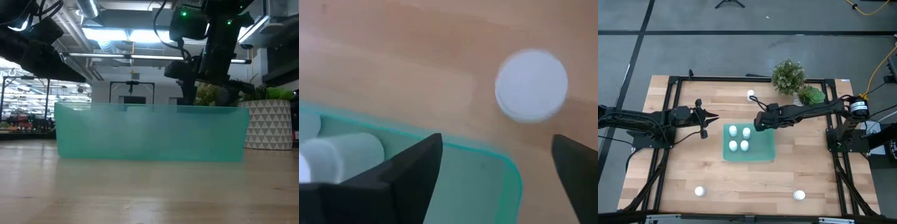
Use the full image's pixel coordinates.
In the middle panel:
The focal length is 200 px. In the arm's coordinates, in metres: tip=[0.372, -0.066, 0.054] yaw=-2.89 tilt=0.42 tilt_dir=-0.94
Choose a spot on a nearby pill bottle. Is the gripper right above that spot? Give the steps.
Nearby pill bottle: at (530, 85)
Spot straight below the gripper: (503, 135)
Error right in the picture ≈ 0.017 m
Error up in the picture ≈ 0.032 m
Picture right, in the arm's axes = (cos(yaw), sin(yaw)) = (cos(-2.89), sin(-2.89)) = (-0.969, -0.249)
Picture up, in the arm's axes = (-sin(yaw), cos(yaw)) = (0.249, -0.969)
Move = error right × picture right + error up × picture up = 0.017 × (-0.969, -0.249) + 0.032 × (0.249, -0.969) = (-0.009, -0.035) m
Goal = tip + move = (0.372, -0.066) + (-0.009, -0.035) = (0.363, -0.101) m
Length of the move = √((-0.009)² + (-0.035)²) = 0.036 m
Lined up (within 0.02 m)? 0.036 ≥ 0.02, so no
